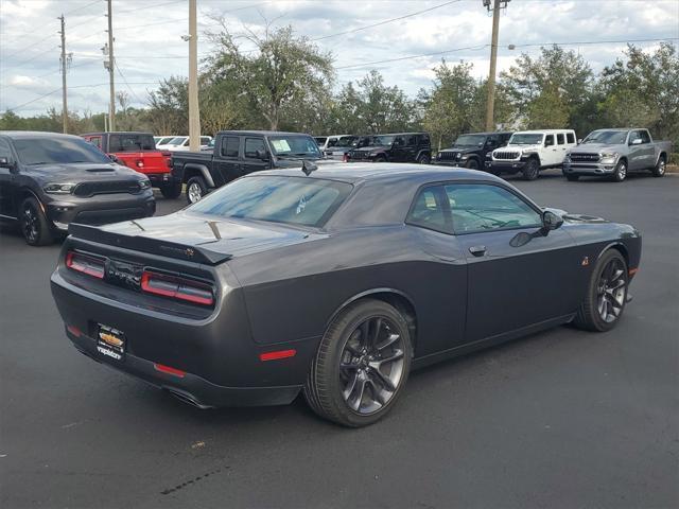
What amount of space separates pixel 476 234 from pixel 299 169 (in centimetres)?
143

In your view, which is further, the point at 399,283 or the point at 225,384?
the point at 399,283

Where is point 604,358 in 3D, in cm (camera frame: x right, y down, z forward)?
(206, 81, 521)

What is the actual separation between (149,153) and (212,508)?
51.1ft

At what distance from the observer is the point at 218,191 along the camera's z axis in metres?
5.25

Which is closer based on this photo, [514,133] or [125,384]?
[125,384]

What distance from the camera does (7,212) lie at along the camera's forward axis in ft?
34.9

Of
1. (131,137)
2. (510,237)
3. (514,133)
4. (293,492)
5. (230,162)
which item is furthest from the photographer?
(514,133)

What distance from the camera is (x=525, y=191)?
2134 cm

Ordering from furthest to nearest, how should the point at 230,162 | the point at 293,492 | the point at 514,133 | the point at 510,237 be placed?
the point at 514,133
the point at 230,162
the point at 510,237
the point at 293,492

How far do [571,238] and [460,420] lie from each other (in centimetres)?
211

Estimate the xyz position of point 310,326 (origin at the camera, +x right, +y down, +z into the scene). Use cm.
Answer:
(-16, 39, 362)

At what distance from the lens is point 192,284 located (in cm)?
351

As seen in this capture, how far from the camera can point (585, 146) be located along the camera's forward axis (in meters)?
24.6

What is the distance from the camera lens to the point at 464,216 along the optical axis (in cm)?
475

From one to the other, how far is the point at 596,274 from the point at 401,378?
245cm

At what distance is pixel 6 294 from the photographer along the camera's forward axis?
7.20 m

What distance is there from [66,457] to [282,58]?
34.5 metres

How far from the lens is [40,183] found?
9914mm

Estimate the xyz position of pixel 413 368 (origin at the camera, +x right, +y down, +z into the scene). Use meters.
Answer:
(0.48, 0.74, 4.36)

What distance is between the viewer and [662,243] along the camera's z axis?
36.0 ft

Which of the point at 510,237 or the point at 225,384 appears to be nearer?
the point at 225,384

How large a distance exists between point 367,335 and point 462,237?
111 centimetres
